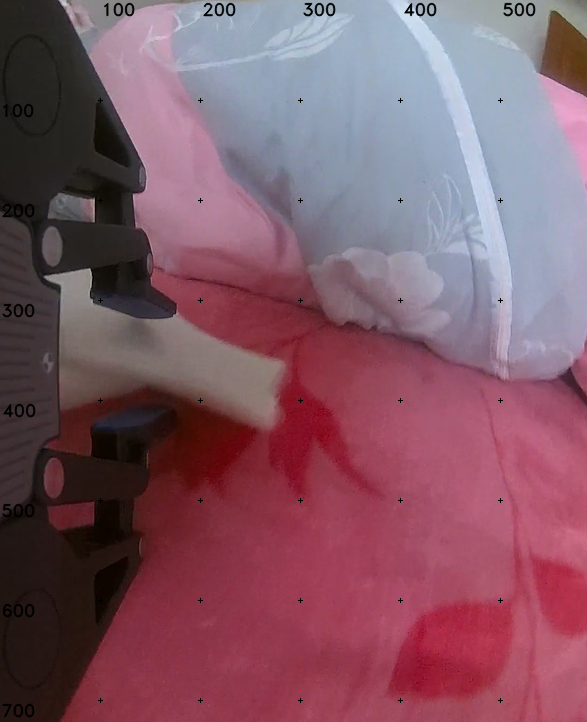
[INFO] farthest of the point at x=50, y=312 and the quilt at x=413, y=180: the quilt at x=413, y=180
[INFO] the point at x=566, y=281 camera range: 185 millimeters
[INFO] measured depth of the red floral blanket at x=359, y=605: 93 millimeters
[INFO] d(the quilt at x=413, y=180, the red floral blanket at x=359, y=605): 192 millimeters
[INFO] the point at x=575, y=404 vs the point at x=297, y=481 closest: the point at x=297, y=481
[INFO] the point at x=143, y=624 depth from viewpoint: 72 millimeters
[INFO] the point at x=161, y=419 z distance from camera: 112 millimeters
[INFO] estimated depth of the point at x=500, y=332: 219 millimeters
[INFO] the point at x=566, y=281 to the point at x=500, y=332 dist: 53 millimeters
